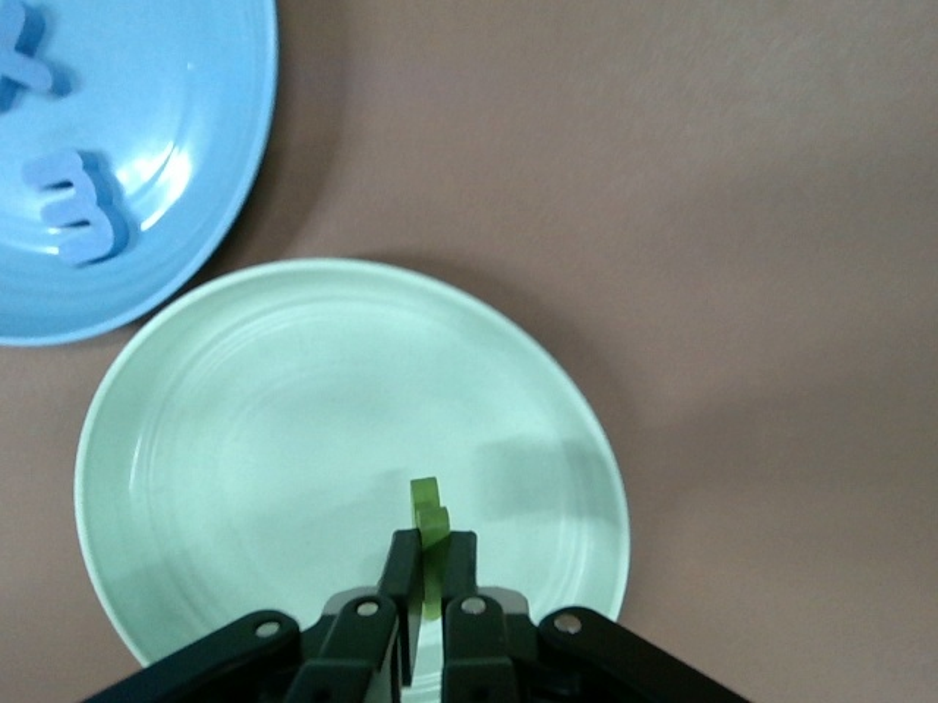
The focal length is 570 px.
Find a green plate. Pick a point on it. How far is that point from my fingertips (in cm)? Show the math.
Where the fingertips would meet: pixel (434, 560), depth ~ 16.4 cm
Green plate: pixel (261, 428), depth ~ 21.7 cm
Ahead = object depth - fingertip depth = 21.7 - 16.4 = 5.3 cm
Right of the fingertips ~ -7.0 cm
Down from the fingertips ~ -3.1 cm
Distance = sqrt(ahead**2 + right**2 + down**2) = sqrt(5.3**2 + (-7.0)**2 + (-3.1)**2) = 9.3 cm
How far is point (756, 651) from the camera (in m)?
0.22
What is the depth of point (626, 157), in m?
0.19
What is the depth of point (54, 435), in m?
0.23
